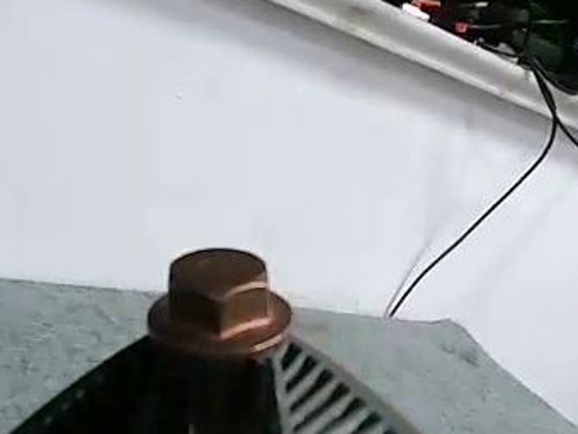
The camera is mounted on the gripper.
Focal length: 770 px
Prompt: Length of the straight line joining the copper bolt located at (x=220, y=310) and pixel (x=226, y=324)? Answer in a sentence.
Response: My estimate is 0.3 centimetres.

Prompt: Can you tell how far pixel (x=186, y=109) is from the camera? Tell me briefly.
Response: Approximately 56.3 centimetres.

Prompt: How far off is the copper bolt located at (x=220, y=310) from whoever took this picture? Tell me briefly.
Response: Approximately 11.6 centimetres.

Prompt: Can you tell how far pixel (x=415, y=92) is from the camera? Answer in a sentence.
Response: Pixel (x=415, y=92) sits about 70.3 centimetres away.

